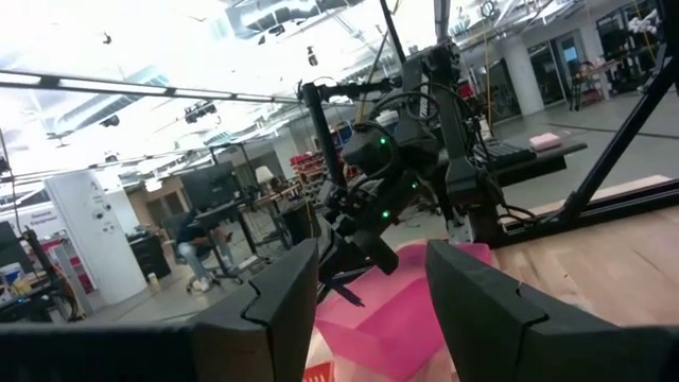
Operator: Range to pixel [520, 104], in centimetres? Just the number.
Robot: 474.4
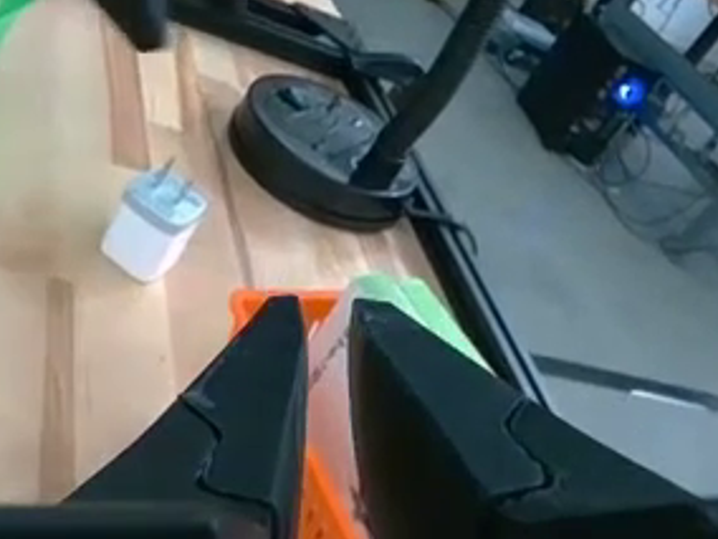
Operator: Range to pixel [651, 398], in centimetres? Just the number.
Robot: 232.0
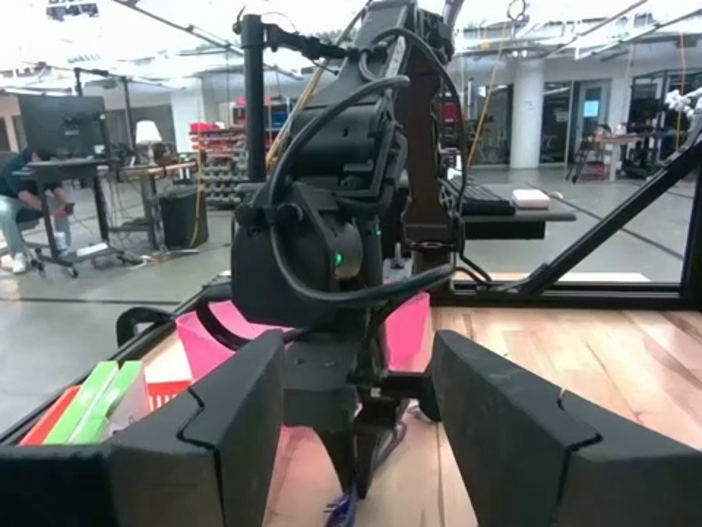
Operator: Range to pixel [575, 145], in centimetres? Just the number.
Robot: 489.7
